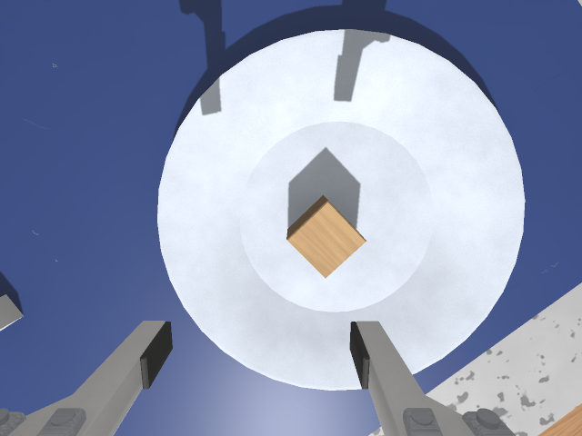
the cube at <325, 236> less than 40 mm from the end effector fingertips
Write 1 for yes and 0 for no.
0

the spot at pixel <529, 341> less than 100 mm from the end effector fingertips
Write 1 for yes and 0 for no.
0

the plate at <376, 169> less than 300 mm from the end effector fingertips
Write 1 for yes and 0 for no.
1

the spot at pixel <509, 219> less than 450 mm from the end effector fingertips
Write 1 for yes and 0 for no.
1

